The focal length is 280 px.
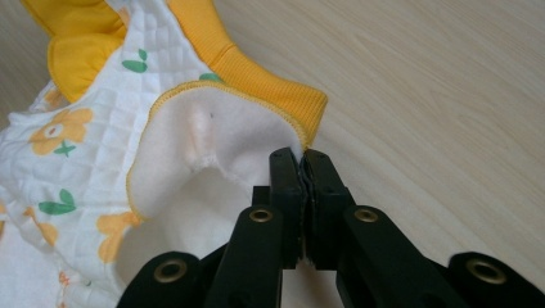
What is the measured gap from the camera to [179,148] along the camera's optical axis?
12.1cm

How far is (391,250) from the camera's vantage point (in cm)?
5.8

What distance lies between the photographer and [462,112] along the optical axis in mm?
199

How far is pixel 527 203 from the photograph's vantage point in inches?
6.88

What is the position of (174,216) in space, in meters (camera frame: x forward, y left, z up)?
(0.172, 0.060, -0.038)

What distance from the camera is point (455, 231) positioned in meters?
0.169

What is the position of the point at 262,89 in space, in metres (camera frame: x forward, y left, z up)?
(0.116, 0.003, 0.027)

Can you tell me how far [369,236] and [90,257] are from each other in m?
0.125

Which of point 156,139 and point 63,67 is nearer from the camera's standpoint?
point 156,139

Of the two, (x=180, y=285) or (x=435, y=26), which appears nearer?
(x=180, y=285)

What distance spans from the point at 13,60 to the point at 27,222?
15.6cm

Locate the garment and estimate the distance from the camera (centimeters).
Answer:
[84,148], 13.6 centimeters

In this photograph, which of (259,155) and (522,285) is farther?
(259,155)

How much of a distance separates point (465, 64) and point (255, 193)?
215mm

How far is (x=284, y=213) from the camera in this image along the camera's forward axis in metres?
0.078

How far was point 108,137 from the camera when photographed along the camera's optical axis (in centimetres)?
14.3

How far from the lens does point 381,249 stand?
2.31 inches

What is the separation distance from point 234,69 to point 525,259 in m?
0.197
